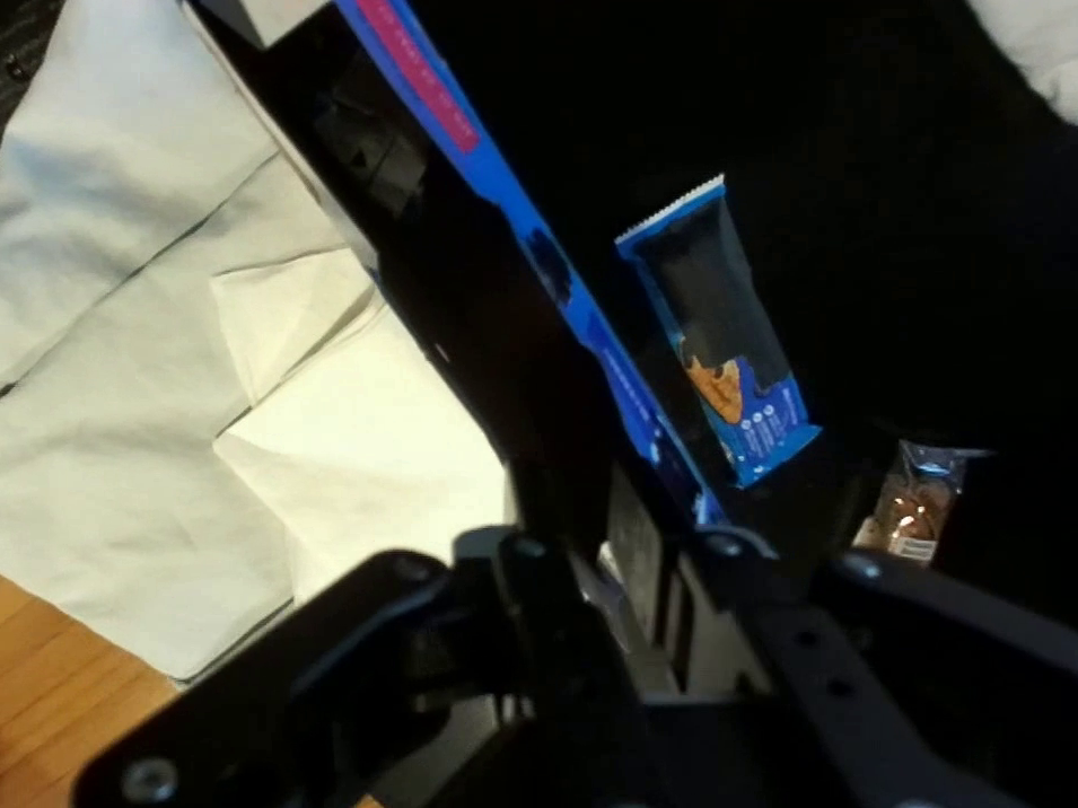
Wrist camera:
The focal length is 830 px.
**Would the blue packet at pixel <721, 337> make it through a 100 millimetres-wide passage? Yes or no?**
yes

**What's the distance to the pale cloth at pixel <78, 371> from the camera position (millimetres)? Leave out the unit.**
327

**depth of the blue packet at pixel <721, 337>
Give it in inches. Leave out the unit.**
14.4

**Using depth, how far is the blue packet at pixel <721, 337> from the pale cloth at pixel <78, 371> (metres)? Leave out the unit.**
0.270

